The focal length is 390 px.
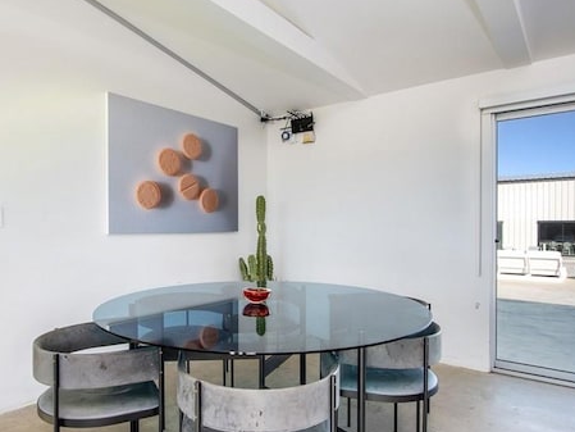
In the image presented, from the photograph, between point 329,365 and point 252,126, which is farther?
point 252,126

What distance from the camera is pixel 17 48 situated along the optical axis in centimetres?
230

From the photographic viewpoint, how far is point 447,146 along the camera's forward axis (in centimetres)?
330

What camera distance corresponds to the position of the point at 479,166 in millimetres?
3169

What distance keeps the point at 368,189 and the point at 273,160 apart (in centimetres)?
113

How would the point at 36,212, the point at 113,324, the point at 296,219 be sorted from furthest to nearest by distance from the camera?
the point at 296,219 → the point at 36,212 → the point at 113,324

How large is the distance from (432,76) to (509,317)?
6.76 ft

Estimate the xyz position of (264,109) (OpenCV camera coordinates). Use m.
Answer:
(-0.25, -1.11, 4.13)

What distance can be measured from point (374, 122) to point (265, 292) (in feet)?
7.29

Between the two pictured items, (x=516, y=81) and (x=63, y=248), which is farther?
(x=516, y=81)

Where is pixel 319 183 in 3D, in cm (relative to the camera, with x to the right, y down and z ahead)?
(31, -32, 396)

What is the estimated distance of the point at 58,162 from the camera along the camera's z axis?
8.10ft

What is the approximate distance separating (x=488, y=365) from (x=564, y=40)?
2348mm

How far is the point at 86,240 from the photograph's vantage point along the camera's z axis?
2616mm

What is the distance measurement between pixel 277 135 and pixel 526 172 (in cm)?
232

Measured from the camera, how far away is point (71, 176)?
2.54 m

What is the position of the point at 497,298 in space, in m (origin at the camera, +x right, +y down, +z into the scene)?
(1.66, 0.66, 3.20)

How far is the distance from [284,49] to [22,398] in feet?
9.11

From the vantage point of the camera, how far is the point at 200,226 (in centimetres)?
341

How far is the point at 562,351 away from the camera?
309cm

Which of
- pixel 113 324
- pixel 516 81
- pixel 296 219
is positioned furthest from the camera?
pixel 296 219

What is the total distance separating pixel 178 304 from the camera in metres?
2.05

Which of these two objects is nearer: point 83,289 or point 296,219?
point 83,289
